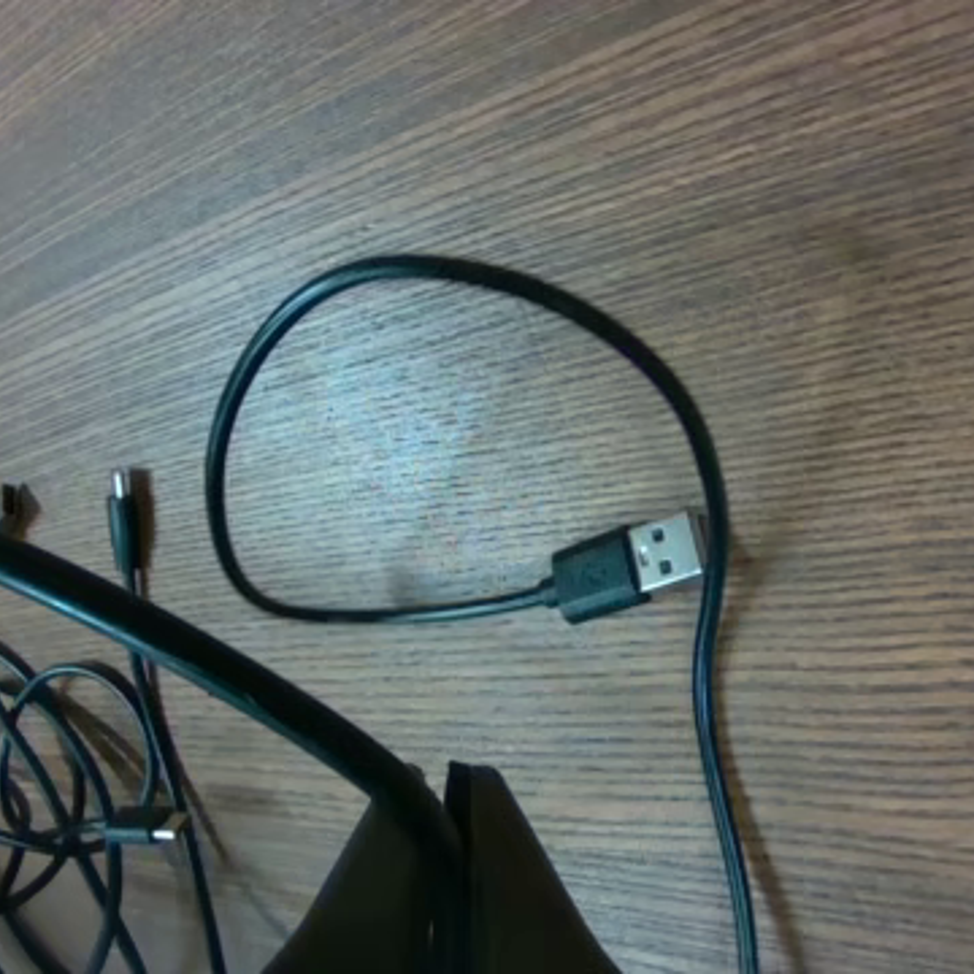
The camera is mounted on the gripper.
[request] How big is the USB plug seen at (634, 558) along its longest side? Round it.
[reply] 3 cm
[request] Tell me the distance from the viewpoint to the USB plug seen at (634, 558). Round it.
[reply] 16 cm
